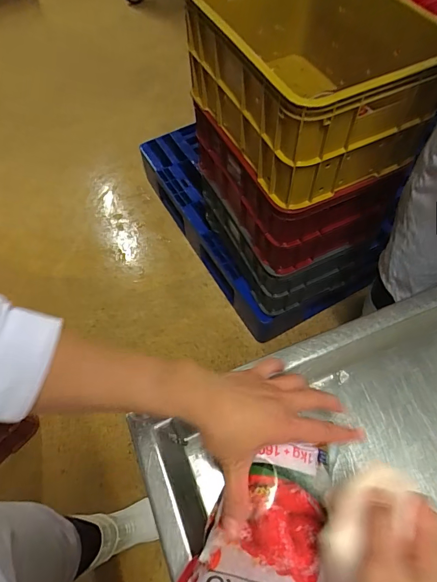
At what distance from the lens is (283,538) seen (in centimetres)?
33.7

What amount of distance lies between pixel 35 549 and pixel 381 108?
861 millimetres

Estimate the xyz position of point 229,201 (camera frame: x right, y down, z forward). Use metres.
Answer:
(0.031, -0.250, 1.078)

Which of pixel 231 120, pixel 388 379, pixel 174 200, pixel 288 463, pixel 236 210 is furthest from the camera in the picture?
pixel 174 200

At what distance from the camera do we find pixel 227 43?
2.354 feet

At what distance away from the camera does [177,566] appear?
1.207ft

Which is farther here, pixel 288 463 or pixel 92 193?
pixel 92 193

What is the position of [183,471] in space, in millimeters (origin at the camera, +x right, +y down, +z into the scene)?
(-39, 201, 428)

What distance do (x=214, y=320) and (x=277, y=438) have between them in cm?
105.1

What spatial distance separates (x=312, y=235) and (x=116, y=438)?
86.7cm

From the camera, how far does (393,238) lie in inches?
31.17

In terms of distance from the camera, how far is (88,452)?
1192 mm

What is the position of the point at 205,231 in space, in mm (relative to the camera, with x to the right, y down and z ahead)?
(-48, -226, 1466)

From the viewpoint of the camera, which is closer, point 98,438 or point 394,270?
point 394,270

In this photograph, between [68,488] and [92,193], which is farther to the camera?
[92,193]

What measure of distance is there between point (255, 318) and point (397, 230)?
0.65 meters

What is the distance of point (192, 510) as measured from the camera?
0.41 meters

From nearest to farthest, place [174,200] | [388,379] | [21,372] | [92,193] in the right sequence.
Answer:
1. [21,372]
2. [388,379]
3. [174,200]
4. [92,193]

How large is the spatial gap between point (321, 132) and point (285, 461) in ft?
1.73

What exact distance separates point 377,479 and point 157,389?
19.1 cm

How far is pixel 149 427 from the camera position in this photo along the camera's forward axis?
0.44 meters

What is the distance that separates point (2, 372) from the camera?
259 mm

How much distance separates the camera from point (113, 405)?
0.984ft
